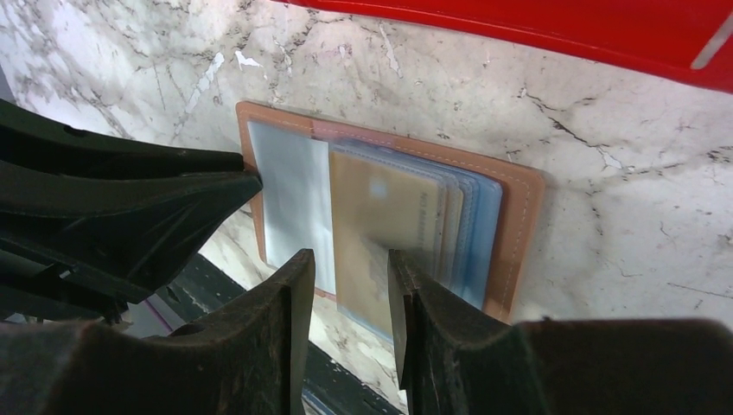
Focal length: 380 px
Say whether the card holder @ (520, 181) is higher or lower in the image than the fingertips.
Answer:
Higher.
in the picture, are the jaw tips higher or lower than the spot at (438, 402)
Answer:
Higher.
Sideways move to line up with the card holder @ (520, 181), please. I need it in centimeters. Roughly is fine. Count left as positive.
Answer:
-6
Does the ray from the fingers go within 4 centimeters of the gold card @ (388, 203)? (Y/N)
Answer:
Y.
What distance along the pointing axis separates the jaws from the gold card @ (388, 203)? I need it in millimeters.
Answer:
20
